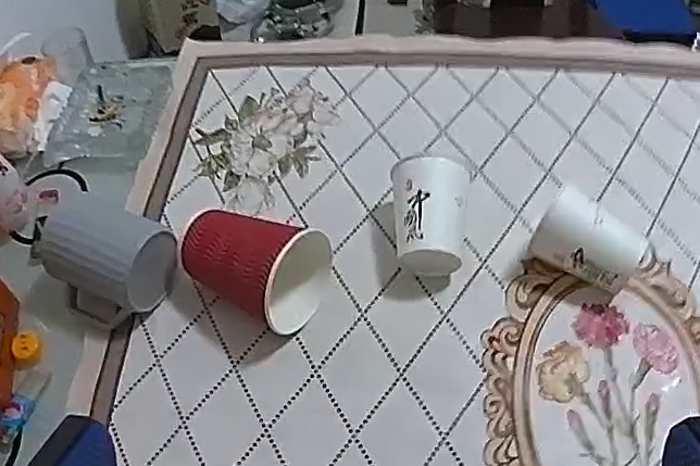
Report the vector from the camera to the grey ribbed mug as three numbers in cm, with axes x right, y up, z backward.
(-22.5, -2.2, -50.6)
